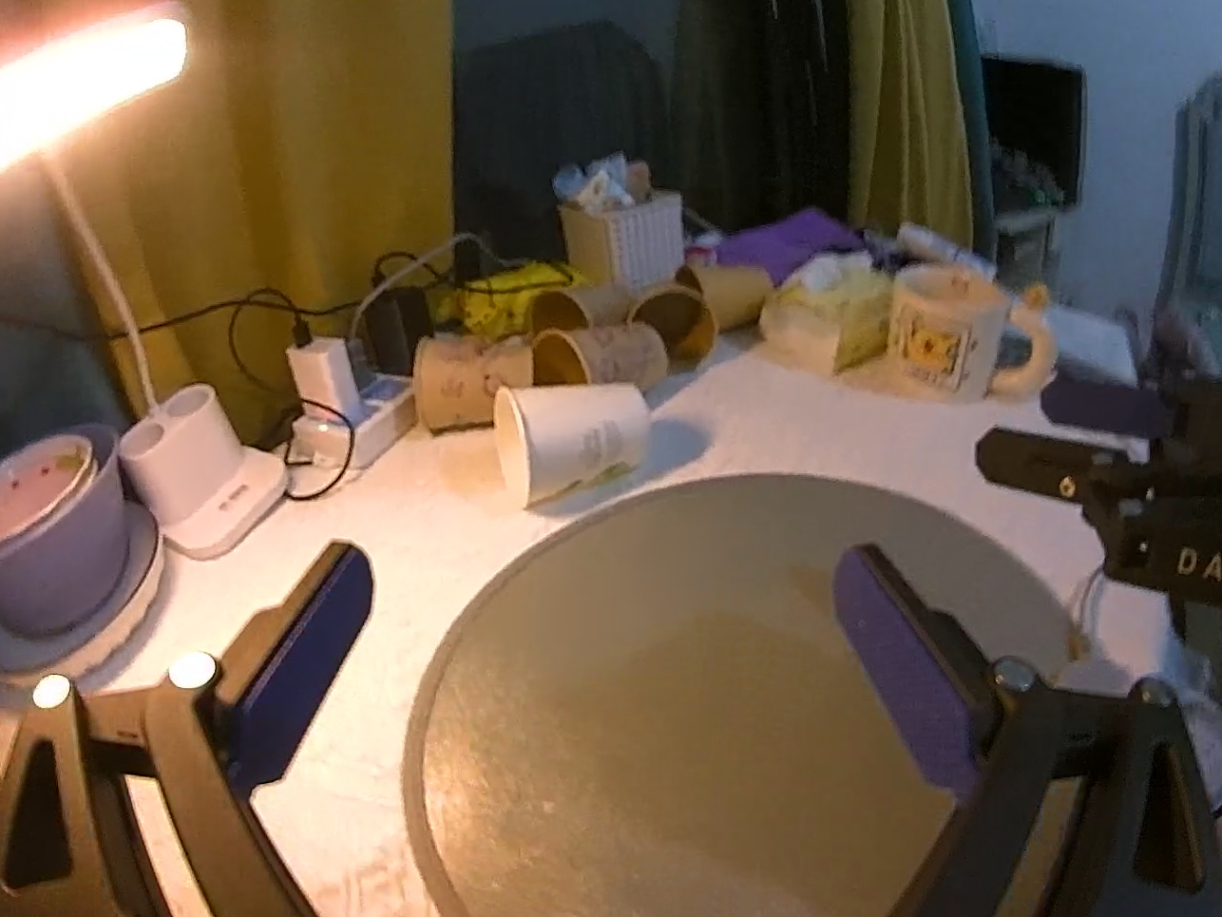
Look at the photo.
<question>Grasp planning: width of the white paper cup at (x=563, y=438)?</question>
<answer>Approx. 5.9 centimeters.</answer>
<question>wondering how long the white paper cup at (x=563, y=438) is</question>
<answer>Approx. 9.3 centimeters.</answer>
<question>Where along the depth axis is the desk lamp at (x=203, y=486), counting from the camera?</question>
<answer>Approx. 33.6 centimeters.</answer>
